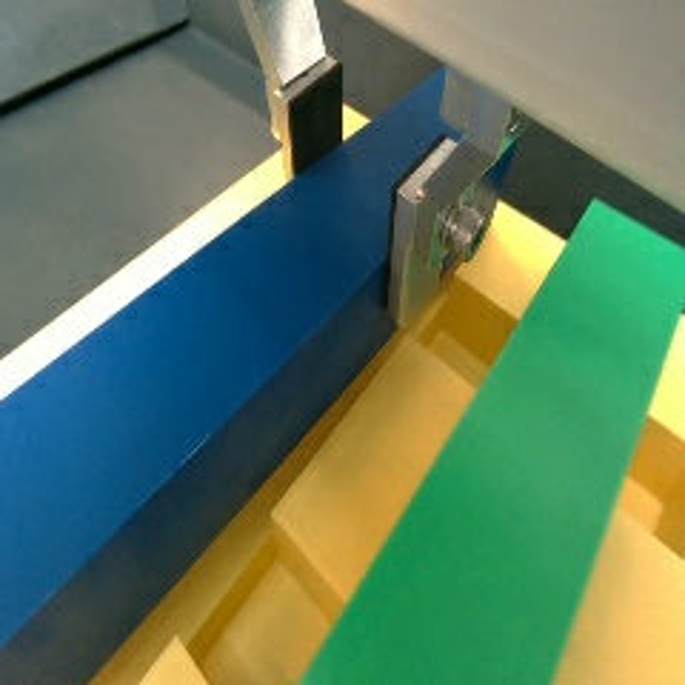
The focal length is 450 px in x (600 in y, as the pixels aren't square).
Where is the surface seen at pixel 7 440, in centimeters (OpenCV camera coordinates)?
(-6.9, 1.5, 9.0)

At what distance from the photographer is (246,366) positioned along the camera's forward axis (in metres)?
0.103

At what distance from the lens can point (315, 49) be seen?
0.129 meters

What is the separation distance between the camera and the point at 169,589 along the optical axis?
0.397 ft

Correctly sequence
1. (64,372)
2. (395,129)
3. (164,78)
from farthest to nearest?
(164,78) → (395,129) → (64,372)

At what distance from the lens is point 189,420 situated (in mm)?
95

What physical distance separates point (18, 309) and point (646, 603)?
0.282 meters

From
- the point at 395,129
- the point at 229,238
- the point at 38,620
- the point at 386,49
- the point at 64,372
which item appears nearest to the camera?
the point at 38,620

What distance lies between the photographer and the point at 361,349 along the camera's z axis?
0.141m

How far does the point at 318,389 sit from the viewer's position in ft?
0.424

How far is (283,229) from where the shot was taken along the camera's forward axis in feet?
0.416

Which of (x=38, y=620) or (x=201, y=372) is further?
(x=201, y=372)

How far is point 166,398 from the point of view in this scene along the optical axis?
3.83 inches

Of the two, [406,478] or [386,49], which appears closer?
[406,478]

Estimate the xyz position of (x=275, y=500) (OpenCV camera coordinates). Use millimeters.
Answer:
(-21, 37, 138)

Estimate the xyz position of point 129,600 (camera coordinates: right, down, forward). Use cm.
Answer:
(-5.0, 4.6, 10.3)

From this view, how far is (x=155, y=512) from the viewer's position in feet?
0.299

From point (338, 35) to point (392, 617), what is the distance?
0.314 m

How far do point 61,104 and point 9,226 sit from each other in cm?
10.9

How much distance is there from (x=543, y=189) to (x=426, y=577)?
0.720ft

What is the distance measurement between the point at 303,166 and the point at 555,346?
0.281ft

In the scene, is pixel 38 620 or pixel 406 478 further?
pixel 406 478

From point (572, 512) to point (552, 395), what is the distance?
2.5 centimetres
